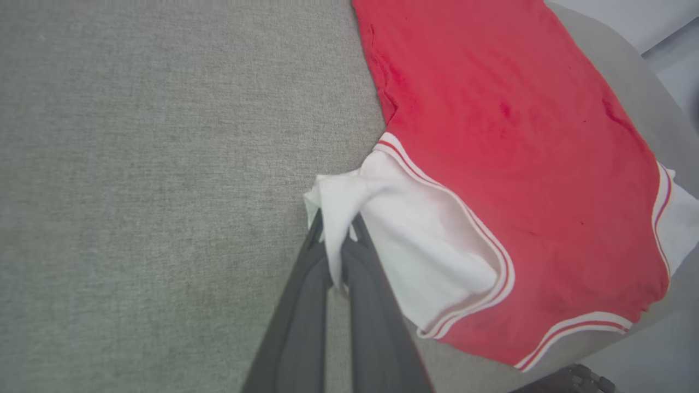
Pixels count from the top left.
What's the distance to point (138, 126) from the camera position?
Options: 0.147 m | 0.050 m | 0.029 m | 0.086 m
0.147 m
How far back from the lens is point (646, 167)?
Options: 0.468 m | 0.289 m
0.289 m
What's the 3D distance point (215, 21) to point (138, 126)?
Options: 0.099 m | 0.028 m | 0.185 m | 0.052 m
0.099 m
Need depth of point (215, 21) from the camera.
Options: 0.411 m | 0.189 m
0.189 m
